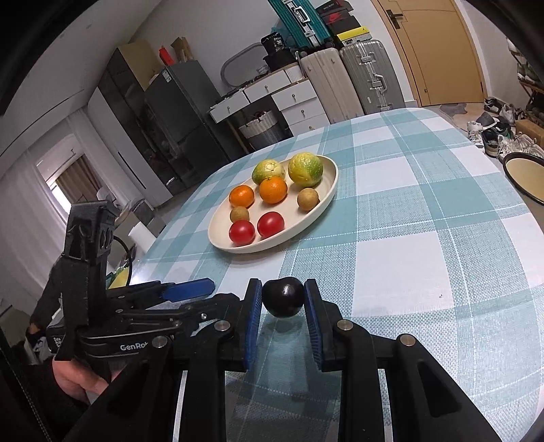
Distance from camera to the spot at column 366, row 346: does it exceed 2.5 centimetres?

yes

depth from camera for the cream oval plate at column 326, row 201
Give it in cm. Not visible? Then just say "not visible".

19.8 centimetres

Based on this photo, what's the distance between the spot at column 174, row 176 and the spot at column 363, row 196 in cm?

322.3 centimetres

